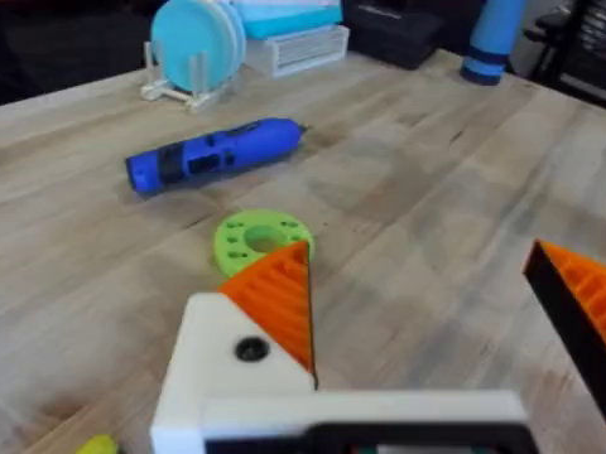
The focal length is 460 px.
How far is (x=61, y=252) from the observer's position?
1.327 ft

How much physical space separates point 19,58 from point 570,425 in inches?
123.63

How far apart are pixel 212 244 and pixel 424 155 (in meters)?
0.327

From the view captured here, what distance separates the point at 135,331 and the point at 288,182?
243mm

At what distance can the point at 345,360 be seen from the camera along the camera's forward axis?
355 mm

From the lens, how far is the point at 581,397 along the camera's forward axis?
35.7 cm

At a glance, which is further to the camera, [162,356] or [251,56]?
[251,56]

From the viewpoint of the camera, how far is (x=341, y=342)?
36.7 centimetres

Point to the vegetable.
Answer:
[100,444]

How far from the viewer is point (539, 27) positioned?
1627mm

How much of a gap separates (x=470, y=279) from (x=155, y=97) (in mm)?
472

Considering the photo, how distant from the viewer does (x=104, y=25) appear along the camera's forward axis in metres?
3.207

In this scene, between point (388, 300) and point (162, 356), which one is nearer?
point (162, 356)

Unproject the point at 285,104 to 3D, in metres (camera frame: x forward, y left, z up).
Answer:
(0.677, 0.025, 0.180)

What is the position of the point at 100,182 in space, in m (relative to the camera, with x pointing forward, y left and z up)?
(0.484, 0.210, 0.047)

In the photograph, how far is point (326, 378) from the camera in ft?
1.117

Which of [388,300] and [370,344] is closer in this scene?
[370,344]

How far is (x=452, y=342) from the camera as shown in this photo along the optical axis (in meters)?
0.381
